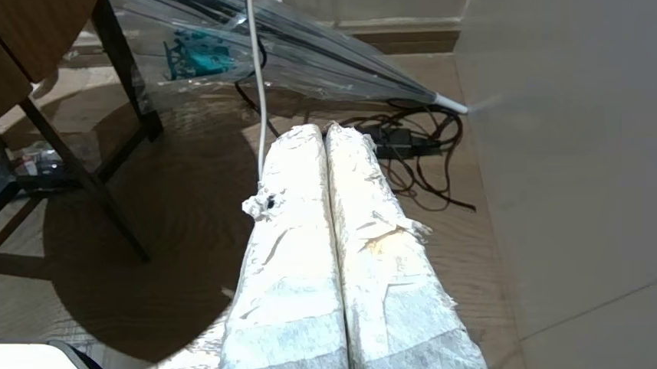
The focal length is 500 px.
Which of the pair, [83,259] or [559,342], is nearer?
[559,342]

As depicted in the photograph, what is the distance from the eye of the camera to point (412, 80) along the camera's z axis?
0.839 metres

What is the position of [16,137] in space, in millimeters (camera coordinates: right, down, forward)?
(-534, -80, 794)

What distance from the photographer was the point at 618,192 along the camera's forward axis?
466mm

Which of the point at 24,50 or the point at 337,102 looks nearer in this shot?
the point at 24,50

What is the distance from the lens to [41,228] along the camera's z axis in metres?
0.738

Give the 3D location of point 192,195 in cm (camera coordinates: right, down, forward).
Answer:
(-21.9, 1.8, 77.5)

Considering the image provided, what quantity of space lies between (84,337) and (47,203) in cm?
23.1

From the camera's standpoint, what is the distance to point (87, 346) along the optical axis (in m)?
0.670

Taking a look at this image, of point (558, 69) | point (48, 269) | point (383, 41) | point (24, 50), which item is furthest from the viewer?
point (383, 41)

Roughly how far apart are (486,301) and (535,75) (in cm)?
32.2

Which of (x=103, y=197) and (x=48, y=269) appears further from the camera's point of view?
(x=48, y=269)

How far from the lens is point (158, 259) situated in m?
0.728

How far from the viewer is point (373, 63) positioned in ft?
2.698

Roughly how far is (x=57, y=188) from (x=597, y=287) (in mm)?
747

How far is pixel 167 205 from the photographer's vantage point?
76.5 cm

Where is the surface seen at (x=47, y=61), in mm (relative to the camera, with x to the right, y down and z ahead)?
(-209, -92, 346)

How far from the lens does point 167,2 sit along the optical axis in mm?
704

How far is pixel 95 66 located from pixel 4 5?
63.8 centimetres

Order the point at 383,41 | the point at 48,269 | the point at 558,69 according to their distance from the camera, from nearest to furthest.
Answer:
the point at 558,69 → the point at 48,269 → the point at 383,41

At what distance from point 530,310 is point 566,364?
0.312 feet

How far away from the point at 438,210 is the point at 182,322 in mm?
418

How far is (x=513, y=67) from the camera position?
67.2 cm
